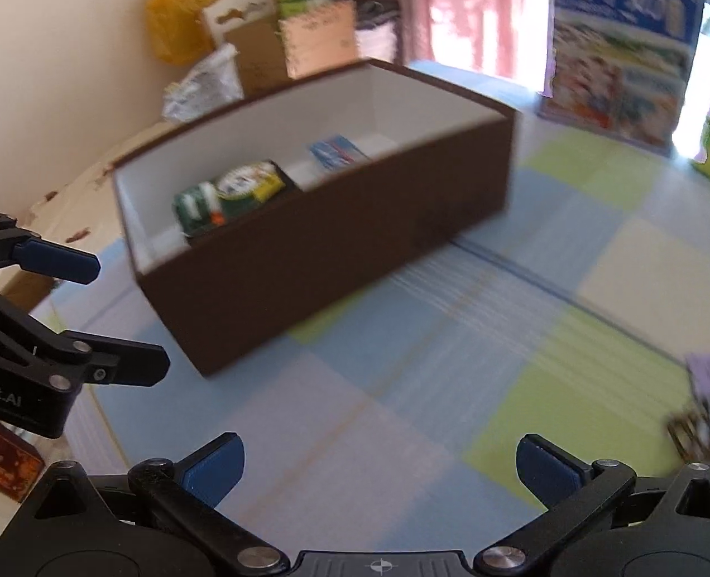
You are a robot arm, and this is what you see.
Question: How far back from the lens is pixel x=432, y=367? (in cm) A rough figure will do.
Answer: 30 cm.

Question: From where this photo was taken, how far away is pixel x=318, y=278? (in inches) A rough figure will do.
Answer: 13 in.

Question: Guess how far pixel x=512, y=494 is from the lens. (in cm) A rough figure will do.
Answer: 23 cm.

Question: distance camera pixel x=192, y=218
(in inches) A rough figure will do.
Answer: 15 in.

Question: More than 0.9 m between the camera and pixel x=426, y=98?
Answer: No.

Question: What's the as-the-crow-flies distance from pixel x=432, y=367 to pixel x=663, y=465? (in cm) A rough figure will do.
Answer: 19 cm.

